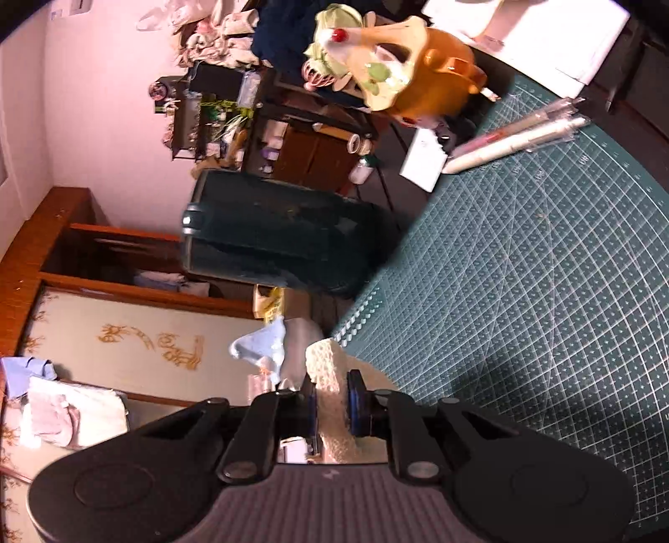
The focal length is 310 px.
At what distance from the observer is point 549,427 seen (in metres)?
0.133

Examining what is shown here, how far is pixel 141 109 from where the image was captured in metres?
1.598

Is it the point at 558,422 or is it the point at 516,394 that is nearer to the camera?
the point at 558,422

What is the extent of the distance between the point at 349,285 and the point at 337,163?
1715mm

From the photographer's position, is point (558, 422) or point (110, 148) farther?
point (110, 148)

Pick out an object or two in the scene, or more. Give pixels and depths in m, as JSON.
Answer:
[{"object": "figurine pot", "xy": [410, 71], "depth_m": 0.186}, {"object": "appliance", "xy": [276, 247], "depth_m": 0.298}, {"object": "mat", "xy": [544, 293], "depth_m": 0.152}, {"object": "sponge", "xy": [328, 376], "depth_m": 0.119}]

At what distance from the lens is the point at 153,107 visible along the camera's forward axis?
5.276 ft

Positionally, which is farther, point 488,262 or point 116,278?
point 116,278

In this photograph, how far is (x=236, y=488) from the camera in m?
0.048

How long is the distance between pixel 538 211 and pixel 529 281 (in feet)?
0.150

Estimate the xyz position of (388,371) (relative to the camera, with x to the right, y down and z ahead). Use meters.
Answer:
(0.057, 0.067, 0.309)

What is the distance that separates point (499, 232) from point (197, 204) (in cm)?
26.0

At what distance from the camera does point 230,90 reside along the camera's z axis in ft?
4.381

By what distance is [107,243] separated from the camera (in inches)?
87.32

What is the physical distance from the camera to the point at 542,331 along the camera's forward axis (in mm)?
151

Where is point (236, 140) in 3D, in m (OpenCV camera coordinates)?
(-0.592, -1.024, 1.669)

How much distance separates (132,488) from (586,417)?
0.183m

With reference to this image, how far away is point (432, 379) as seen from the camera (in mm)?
243
